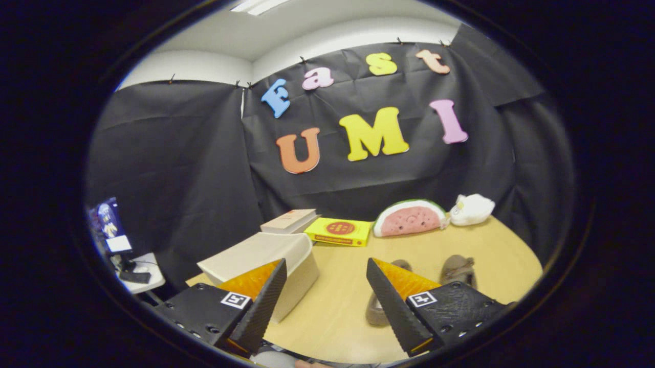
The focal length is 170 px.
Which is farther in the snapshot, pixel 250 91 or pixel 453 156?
pixel 250 91

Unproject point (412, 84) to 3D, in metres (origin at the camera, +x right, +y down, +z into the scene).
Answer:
(0.510, -0.747, 0.750)

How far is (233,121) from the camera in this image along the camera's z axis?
1.08 meters

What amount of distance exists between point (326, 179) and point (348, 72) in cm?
88.2

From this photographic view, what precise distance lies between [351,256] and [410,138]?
77.6 cm

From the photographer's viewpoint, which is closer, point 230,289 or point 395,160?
point 230,289

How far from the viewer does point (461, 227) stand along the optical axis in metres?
0.50

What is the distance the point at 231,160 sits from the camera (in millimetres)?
1058

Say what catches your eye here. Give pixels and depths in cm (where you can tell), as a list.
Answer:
- wooden table [450,250]: 38.7 cm
- storage box [265,260]

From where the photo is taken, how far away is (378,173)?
0.93 metres

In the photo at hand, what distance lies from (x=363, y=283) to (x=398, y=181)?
2.268 feet

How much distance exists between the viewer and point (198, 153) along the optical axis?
0.83 m

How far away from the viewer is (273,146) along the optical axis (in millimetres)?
1132

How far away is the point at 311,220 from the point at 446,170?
81.7 centimetres

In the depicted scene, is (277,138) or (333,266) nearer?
(333,266)

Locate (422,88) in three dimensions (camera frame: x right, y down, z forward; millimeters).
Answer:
(572, -717, 732)

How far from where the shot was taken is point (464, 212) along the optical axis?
0.49m

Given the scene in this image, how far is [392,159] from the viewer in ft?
2.92
